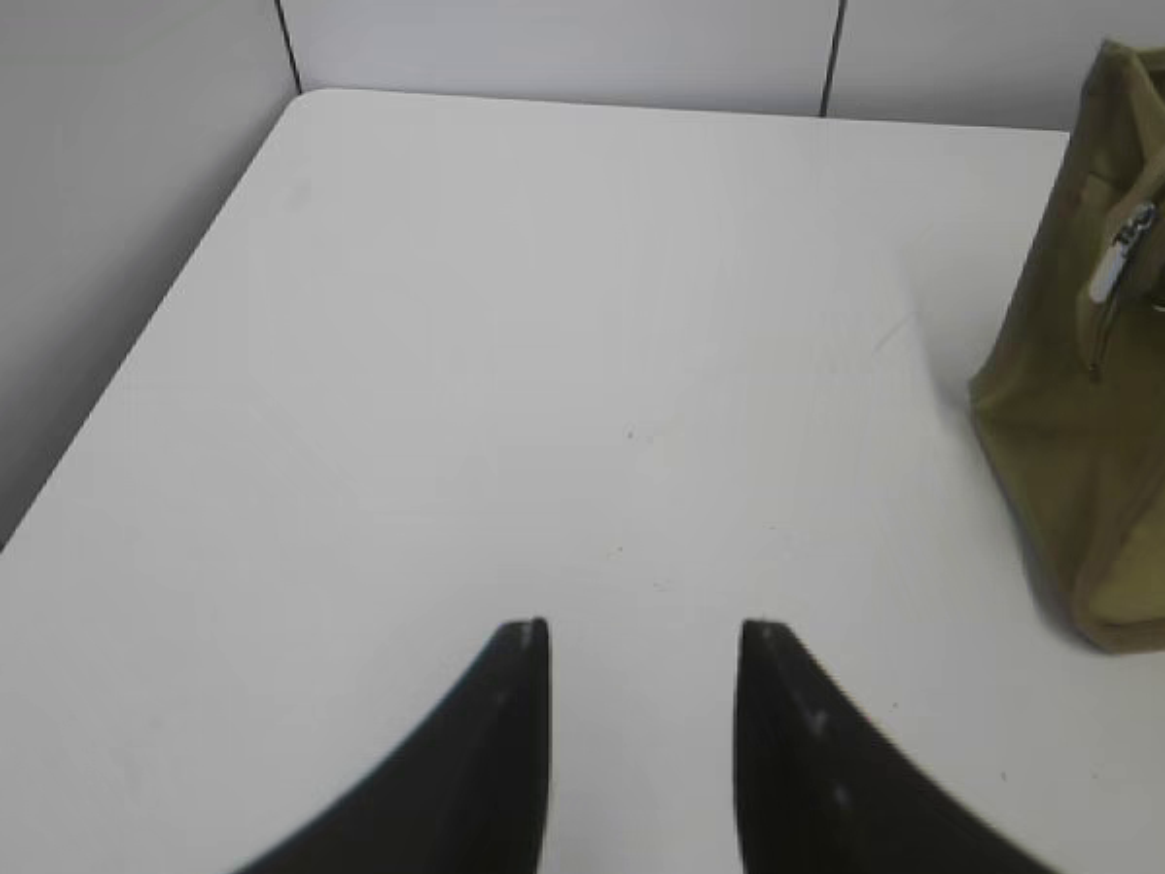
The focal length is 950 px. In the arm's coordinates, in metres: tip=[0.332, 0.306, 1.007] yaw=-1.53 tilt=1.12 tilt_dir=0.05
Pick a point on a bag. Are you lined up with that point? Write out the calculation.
Bag: at (1136, 427)
Where the gripper would land if lowered vertically: below the picture
Error right in the picture ≈ 0.187 m
Error up in the picture ≈ 0.191 m
Picture right, in the arm's axes = (cos(yaw), sin(yaw)) = (cos(-1.53), sin(-1.53)) = (0.041, -0.999)
Picture up, in the arm's axes = (-sin(yaw), cos(yaw)) = (0.999, 0.041)
Move = error right × picture right + error up × picture up = 0.187 × (0.041, -0.999) + 0.191 × (0.999, 0.041) = (0.198, -0.179) m
Target = tip + move = (0.332, 0.306) + (0.198, -0.179) = (0.530, 0.127) m
Distance to move = √(0.198² + (-0.179)²) = 0.267 m
Lined up (within 0.02 m)? 0.267 ≥ 0.02, so no
